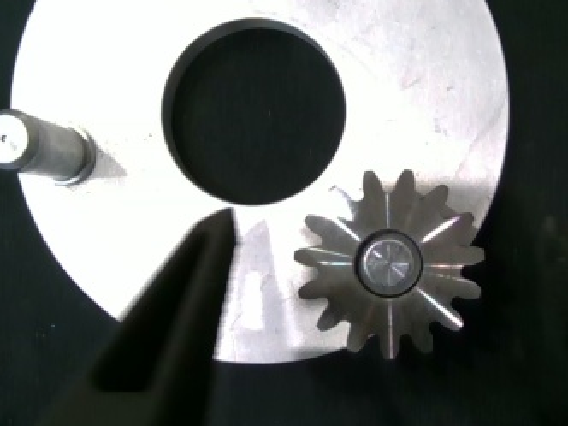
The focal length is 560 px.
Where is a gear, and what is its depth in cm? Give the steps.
Pixel: (394, 254)
Edges: (318, 321), (465, 212)
Span in pixels = sqrt((465 - 318)^2 + (321 - 212)^2) = 183 px
Actual span: about 4.2 cm
Depth = focal length * actual span / span in pixels = 560 * 4.2 / 183 = 12.9 cm
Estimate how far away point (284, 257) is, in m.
0.15
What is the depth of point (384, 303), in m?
0.13
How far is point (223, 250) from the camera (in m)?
0.11
